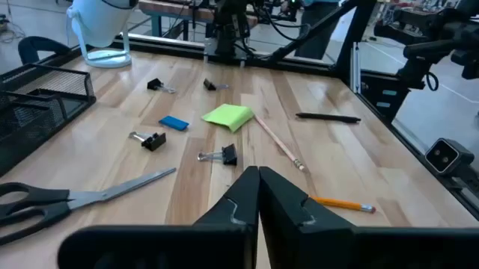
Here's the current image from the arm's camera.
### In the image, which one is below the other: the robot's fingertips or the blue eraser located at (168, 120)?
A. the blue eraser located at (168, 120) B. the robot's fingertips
B.

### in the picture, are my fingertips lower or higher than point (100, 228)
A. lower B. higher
B.

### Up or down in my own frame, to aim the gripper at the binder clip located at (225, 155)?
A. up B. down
B.

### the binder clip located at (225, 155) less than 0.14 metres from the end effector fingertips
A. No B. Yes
A.

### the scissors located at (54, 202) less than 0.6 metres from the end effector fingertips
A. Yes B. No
A.

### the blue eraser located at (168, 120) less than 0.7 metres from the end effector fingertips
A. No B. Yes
B.

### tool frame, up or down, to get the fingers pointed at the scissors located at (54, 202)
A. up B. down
B.

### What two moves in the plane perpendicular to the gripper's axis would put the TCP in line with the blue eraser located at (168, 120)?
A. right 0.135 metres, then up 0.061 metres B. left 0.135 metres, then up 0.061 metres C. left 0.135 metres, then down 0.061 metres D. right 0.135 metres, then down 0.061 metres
C.

